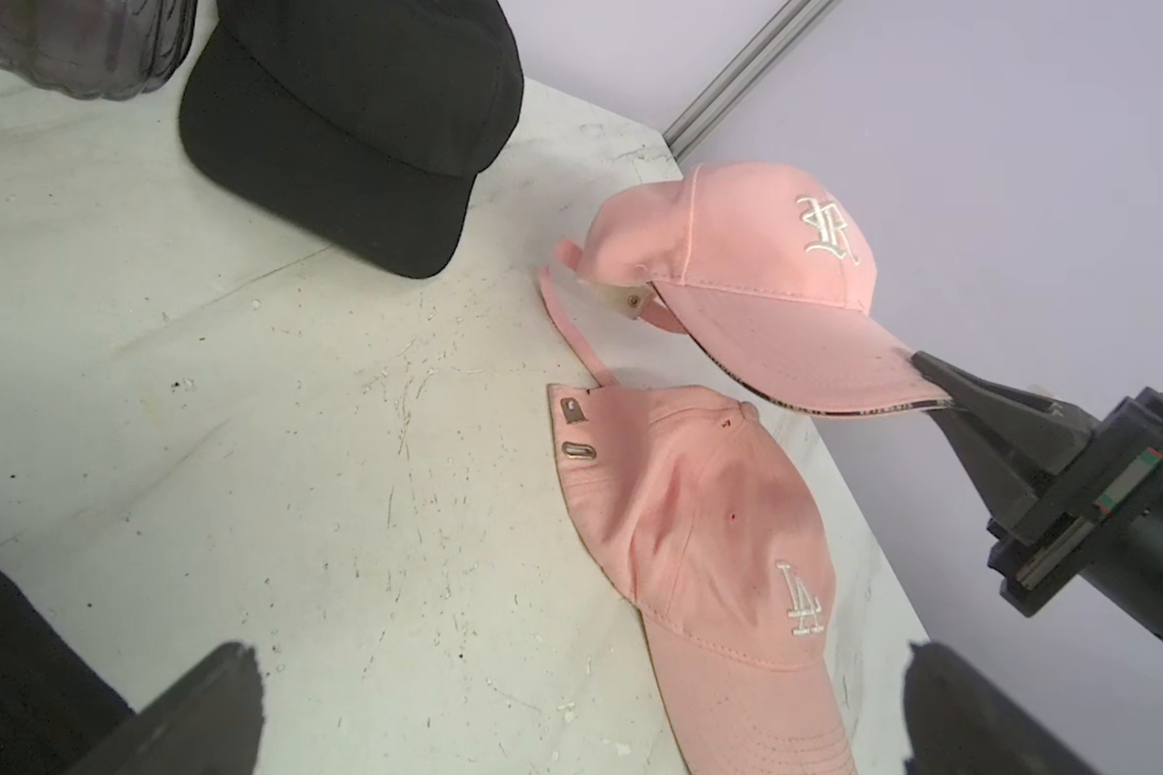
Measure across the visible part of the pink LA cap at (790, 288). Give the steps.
Physical span ≈ 20.6 cm
Edge pixels: (637, 187), (942, 389)
Span in the image = √((942 − 637)² + (389 − 187)²) = 366 px
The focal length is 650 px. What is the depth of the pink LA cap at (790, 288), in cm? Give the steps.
Depth = focal length × physical span / span in the image = 650 × 20.6 / 366 = 36.6 cm
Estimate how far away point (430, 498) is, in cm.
33.6
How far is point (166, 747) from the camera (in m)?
0.074
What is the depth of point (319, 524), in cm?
29.2
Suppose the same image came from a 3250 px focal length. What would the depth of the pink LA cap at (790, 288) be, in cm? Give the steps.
Depth = focal length × physical span / span in the image = 3250 × 20.6 / 366 = 182.9 cm
